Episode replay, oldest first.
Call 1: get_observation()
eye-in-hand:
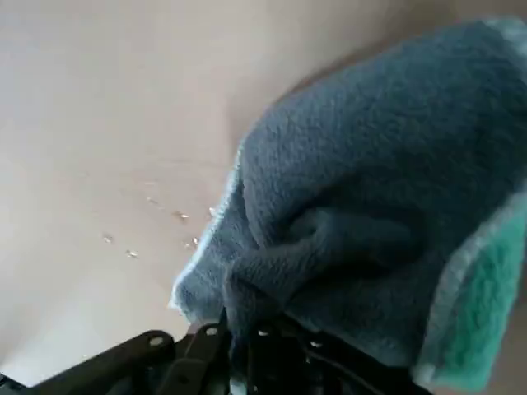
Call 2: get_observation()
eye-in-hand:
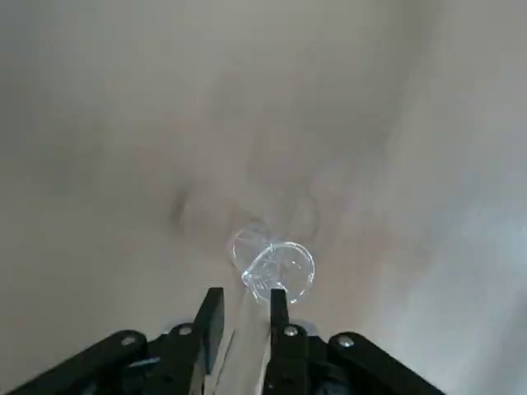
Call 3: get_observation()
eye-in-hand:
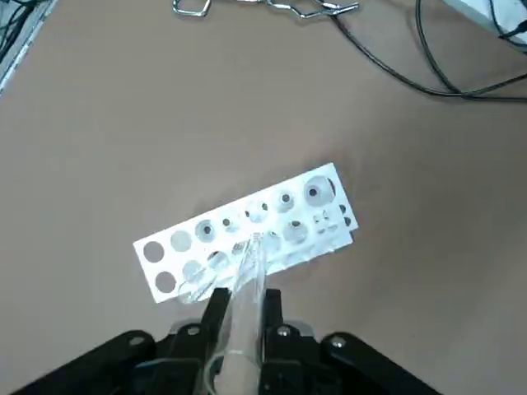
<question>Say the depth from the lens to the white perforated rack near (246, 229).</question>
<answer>31.8cm</answer>
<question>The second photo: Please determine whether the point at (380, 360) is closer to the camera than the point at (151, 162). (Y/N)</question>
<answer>Y</answer>
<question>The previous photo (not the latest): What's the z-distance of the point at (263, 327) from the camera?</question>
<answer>29.3cm</answer>
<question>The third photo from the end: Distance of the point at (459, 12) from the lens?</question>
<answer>7.9cm</answer>
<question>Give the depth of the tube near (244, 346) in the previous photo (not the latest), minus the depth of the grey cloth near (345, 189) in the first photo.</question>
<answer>18.2cm</answer>
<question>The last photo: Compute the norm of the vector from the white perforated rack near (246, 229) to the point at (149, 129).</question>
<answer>21.2cm</answer>
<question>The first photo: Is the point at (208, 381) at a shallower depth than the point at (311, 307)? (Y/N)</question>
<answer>Y</answer>
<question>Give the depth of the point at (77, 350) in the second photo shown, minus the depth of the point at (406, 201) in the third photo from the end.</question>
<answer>12.8cm</answer>
